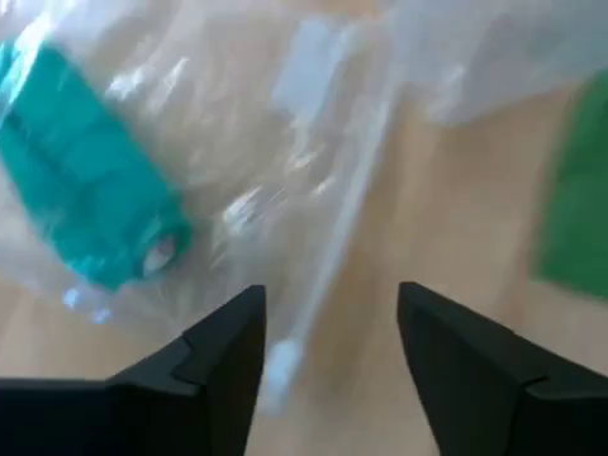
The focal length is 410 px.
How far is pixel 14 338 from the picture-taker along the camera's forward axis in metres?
0.175

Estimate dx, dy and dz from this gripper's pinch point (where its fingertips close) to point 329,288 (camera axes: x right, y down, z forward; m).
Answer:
(0.004, 0.004, 0.057)

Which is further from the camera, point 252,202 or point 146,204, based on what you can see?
point 252,202

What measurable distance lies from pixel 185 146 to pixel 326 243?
0.249 feet

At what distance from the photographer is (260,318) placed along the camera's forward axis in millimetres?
92

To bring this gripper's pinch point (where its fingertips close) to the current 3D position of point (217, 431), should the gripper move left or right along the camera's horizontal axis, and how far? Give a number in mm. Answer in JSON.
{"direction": "left", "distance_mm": 20}

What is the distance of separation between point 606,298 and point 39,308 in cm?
23.2

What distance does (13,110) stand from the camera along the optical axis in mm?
153

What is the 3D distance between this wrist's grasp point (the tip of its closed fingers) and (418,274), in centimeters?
6.7

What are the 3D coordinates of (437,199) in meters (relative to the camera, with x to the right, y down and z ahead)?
(0.054, -0.011, 0.168)

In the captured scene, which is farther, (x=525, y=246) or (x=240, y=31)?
(x=240, y=31)

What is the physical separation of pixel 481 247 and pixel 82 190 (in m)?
0.154

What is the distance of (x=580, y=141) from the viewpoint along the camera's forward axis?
0.166m

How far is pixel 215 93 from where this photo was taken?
7.21 inches

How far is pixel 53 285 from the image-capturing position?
0.177 metres

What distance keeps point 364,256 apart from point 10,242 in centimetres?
16.0

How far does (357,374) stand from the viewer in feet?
0.528

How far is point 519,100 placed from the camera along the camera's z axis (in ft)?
0.558

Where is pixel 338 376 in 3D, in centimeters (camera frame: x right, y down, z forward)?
(1.4, 5.9, 16.1)

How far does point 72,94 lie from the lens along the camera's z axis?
15.7cm

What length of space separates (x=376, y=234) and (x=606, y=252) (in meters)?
0.087

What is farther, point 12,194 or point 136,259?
point 12,194

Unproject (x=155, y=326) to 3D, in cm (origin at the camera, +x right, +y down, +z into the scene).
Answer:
(-6.3, 4.1, 17.1)

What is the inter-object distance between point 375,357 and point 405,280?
0.107 feet

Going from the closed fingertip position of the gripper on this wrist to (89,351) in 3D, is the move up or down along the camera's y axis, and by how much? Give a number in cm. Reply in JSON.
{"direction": "down", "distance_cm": 3.3}
